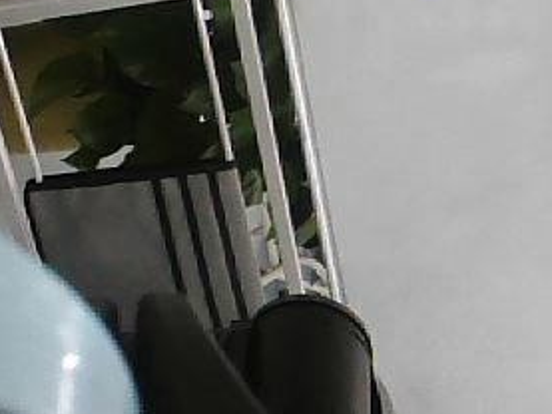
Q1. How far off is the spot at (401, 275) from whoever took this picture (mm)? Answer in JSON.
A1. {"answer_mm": 1283}

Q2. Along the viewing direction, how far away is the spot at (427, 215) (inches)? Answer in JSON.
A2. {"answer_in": 48.7}

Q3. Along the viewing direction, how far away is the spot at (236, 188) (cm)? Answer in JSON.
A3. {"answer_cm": 124.3}

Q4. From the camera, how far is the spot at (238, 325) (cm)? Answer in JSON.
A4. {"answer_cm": 48.4}

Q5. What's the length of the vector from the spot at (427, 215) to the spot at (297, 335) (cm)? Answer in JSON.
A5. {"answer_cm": 79.6}

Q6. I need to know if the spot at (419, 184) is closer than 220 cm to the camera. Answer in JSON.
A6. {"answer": true}

